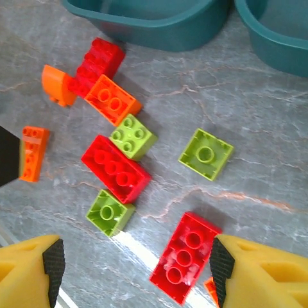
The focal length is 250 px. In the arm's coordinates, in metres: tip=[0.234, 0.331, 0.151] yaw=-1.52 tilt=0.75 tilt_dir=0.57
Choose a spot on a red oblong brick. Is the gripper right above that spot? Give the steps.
Red oblong brick: at (185, 256)
Where the gripper would land: (198, 221)
Gap right in the image ≈ -0.011 m
Gap up in the image ≈ -0.028 m
Image right, in the arm's axes = (cos(yaw), sin(yaw)) = (cos(-1.52), sin(-1.52)) = (0.051, -0.999)
Image up, in the arm's axes = (-sin(yaw), cos(yaw)) = (0.999, 0.051)
Move = gap right * image right + gap up * image up = -0.011 * (0.051, -0.999) + (-0.028) * (0.999, 0.051) = (-0.029, 0.010) m
New position = tip + move = (0.234, 0.331) + (-0.029, 0.010) = (0.205, 0.341) m
Length of the move = sqrt((-0.029)^2 + 0.010^2) = 0.031 m
Lined up (within 0.02 m)? 0.031 >= 0.02, so no
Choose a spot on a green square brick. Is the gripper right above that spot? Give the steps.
Green square brick: at (109, 212)
Where the gripper would land: (198, 221)
Gap right in the image ≈ -0.082 m
Gap up in the image ≈ 0.005 m
Image right, in the arm's axes = (cos(yaw), sin(yaw)) = (cos(-1.52), sin(-1.52)) = (0.051, -0.999)
Image up, in the arm's axes = (-sin(yaw), cos(yaw)) = (0.999, 0.051)
Move = gap right * image right + gap up * image up = -0.082 * (0.051, -0.999) + 0.005 * (0.999, 0.051) = (0.001, 0.082) m
New position = tip + move = (0.234, 0.331) + (0.001, 0.082) = (0.235, 0.413) m
Length of the move = sqrt(0.001^2 + 0.082^2) = 0.082 m
Lined up (within 0.02 m)? 0.082 >= 0.02, so no
